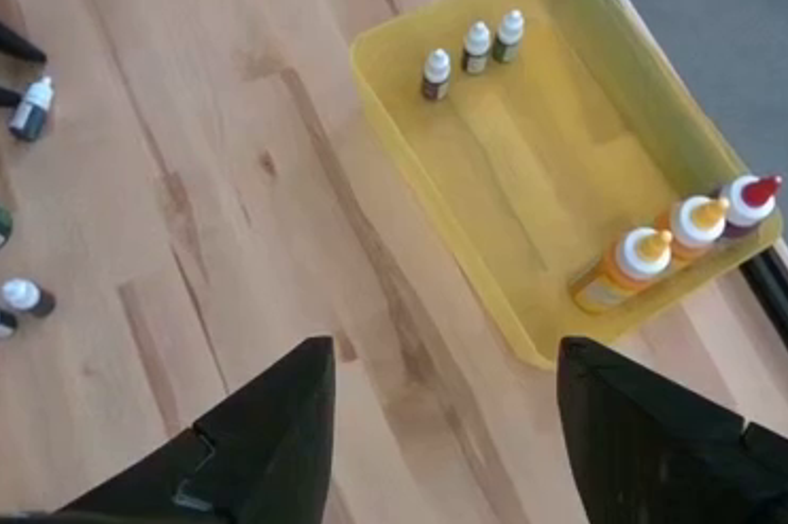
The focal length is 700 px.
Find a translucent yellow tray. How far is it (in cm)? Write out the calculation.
Position in the image: (566, 143)
Endpoints: (436, 221), (670, 74)
Apparent size = √((670 - 436)² + (221 - 74)²) = 276 px
Real size ≈ 19.6 cm
Distance from the camera = focal length × real size / apparent size = 700 × 19.6 / 276 = 49.7 cm
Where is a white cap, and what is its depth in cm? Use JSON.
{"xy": [438, 62], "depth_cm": 48.4}
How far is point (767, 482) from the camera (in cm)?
6.5
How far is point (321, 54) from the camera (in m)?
0.529
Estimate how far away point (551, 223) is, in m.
0.496
